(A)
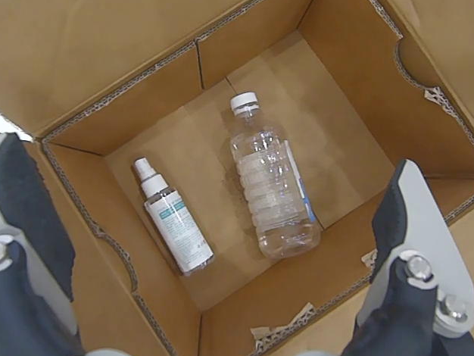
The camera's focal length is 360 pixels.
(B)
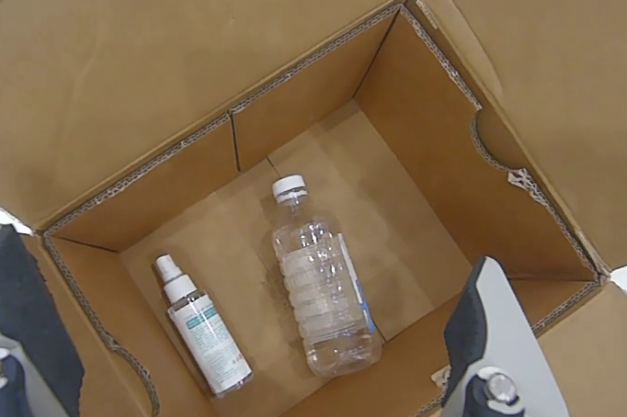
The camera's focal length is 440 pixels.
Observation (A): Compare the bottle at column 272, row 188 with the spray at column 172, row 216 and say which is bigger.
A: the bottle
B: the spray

A

